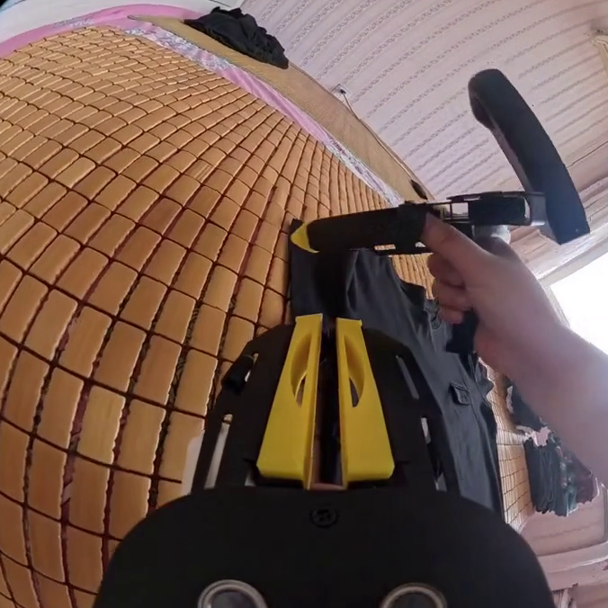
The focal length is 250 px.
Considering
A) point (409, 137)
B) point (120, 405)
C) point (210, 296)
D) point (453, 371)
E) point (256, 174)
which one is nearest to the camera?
point (120, 405)

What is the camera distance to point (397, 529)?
38 mm

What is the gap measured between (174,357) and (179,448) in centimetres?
4.9

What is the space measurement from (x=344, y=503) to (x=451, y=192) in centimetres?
187.7

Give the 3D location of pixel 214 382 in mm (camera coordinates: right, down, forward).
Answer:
(-53, 45, 139)

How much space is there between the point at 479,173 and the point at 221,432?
1901 mm

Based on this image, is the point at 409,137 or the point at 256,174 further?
the point at 409,137

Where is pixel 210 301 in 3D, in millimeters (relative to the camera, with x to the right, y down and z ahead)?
(-63, -2, 164)

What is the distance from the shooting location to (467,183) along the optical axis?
1.358 metres

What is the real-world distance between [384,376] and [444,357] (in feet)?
1.133

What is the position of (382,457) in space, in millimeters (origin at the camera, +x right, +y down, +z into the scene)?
(21, 42, 59)

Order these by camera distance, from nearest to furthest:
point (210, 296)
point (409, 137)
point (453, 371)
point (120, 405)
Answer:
point (120, 405) < point (210, 296) < point (453, 371) < point (409, 137)

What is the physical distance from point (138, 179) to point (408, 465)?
242 mm

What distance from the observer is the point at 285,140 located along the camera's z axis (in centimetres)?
36.9

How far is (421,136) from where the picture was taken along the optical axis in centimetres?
119.2

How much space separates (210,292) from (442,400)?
0.315 metres

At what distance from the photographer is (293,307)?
0.206 meters

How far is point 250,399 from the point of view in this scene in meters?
0.078

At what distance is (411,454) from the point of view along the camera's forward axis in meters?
0.058

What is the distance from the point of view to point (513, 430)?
0.481m

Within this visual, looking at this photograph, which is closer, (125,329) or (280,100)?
(125,329)

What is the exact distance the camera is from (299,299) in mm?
213

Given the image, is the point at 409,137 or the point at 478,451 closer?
the point at 478,451
